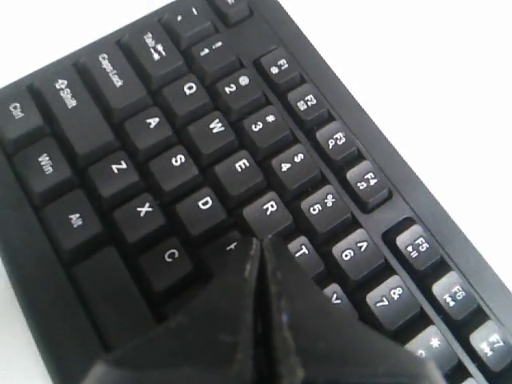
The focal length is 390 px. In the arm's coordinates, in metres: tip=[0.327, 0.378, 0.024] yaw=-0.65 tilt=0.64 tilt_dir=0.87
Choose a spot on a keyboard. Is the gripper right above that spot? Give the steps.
Keyboard: at (177, 160)
Going straight down, the gripper lands at: (257, 287)
Offset right in the image ≈ -0.030 m
Offset up in the image ≈ 0.044 m
Image right, in the arm's axes = (cos(yaw), sin(yaw)) = (cos(-0.65), sin(-0.65)) = (0.796, -0.605)
Image up, in the arm's axes = (-sin(yaw), cos(yaw)) = (0.605, 0.796)
Move = offset right × image right + offset up × image up = -0.030 × (0.796, -0.605) + 0.044 × (0.605, 0.796) = (0.003, 0.053) m
New position = tip + move = (0.327, 0.378) + (0.003, 0.053) = (0.330, 0.431) m
Distance to move = √(0.003² + 0.053²) = 0.053 m
Lined up (within 0.02 m)? 0.053 ≥ 0.02, so no
